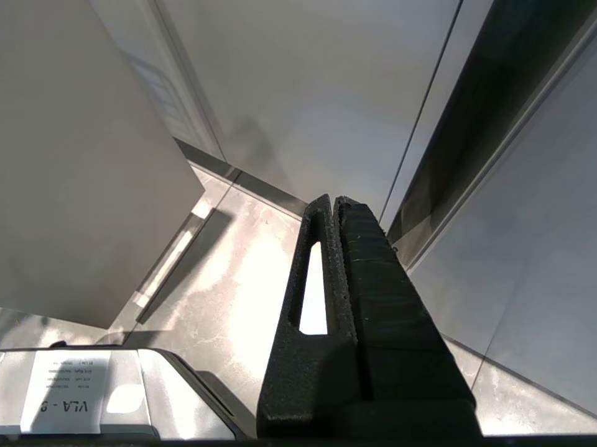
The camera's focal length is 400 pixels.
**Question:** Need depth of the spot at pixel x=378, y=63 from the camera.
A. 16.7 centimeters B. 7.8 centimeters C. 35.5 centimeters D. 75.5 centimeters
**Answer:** C

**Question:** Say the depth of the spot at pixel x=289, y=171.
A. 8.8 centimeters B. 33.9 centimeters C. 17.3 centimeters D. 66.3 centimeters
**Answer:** D

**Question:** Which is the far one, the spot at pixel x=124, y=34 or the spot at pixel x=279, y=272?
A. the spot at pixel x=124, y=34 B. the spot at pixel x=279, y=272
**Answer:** B

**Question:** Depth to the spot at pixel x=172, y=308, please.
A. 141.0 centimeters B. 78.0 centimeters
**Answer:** B

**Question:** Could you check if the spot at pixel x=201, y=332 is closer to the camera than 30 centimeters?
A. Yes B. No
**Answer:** B

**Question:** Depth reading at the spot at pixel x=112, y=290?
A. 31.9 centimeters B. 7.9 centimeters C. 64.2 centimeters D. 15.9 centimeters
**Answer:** C

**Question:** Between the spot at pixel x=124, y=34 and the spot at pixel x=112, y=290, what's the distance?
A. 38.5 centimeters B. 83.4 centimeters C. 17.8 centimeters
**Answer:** A

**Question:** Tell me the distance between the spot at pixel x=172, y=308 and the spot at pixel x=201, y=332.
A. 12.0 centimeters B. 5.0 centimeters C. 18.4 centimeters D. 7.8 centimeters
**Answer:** D

